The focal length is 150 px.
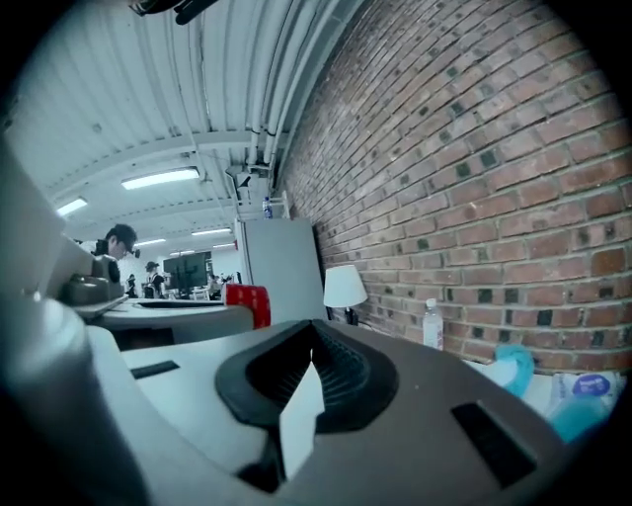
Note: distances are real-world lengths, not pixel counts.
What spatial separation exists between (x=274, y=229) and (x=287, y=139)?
1363 mm

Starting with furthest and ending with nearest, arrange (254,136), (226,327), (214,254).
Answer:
(214,254), (254,136), (226,327)

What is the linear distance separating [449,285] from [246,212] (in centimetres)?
188.3

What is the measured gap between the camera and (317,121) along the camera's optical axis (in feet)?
3.034

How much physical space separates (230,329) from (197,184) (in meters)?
3.342

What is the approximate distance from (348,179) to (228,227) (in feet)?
12.681

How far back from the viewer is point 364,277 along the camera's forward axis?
74.7cm

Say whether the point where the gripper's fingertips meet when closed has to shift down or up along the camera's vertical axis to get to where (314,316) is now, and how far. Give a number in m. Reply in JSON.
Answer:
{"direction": "down", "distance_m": 0.455}

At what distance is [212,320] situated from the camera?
0.087 m

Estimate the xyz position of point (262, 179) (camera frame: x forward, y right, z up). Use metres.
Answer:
(2.201, -0.804, 1.087)

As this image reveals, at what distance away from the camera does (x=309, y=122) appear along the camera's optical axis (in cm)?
103.7

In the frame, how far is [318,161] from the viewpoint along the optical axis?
102.1 cm

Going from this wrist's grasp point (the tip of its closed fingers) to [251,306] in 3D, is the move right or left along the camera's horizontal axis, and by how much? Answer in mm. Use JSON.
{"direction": "left", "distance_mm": 50}

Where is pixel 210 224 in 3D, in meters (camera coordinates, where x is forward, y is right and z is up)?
(3.501, -2.698, 0.600)

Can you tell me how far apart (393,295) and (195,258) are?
137.52 inches

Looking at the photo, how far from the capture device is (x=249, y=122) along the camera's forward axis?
143.8cm

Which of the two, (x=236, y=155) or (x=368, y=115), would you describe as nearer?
(x=368, y=115)

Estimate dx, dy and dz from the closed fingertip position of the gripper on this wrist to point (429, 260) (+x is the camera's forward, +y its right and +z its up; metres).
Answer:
(0.319, 0.397, 0.010)

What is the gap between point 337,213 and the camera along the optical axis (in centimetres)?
90.7

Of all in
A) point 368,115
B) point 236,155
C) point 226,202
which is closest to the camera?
point 368,115

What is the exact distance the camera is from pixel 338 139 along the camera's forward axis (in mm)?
760

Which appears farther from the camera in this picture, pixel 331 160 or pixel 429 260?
pixel 331 160

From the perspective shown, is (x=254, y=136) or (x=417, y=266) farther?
(x=254, y=136)

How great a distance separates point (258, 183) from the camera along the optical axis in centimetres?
228.6

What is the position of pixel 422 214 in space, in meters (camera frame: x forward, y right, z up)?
(0.428, 0.365, 0.108)

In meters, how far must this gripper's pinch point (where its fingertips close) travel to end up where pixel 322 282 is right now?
1.090

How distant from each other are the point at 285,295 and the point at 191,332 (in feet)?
3.142
